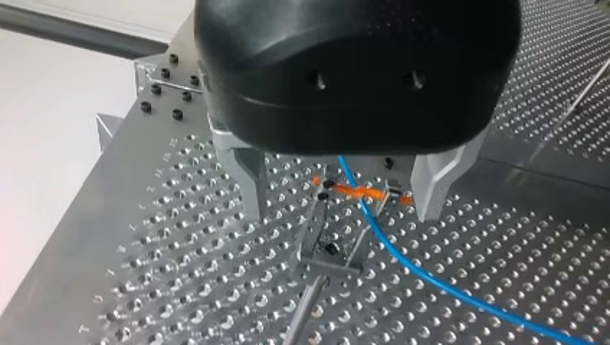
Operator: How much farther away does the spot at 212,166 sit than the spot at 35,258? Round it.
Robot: Around 3 inches, I think.
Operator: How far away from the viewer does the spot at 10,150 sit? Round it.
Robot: The spot at 10,150 sits about 15 inches away.
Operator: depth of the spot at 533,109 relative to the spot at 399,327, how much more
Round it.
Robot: 10 inches farther.
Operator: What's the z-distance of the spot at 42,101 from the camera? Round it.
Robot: Around 17 inches.
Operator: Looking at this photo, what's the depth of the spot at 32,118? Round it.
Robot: It's roughly 16 inches from the lens.
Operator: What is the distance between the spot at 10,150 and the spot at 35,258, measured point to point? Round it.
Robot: Somewhere around 5 inches.
